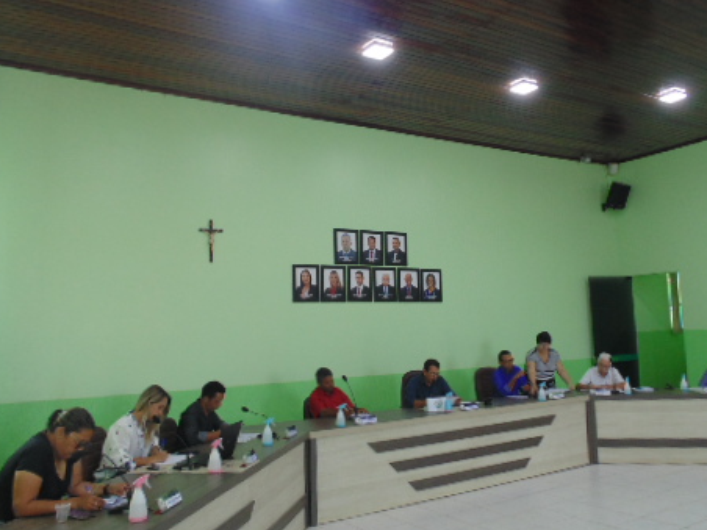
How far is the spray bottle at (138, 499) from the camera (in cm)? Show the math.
Edges: (138, 477), (138, 523)
Actual size ≈ 21.0 cm
Size in pixels = 523 − 477 = 46 px
Focal length ≈ 640 px
Distance = focal length × actual size / size in pixels = 640 × 21.0 / 46 = 292.2 cm
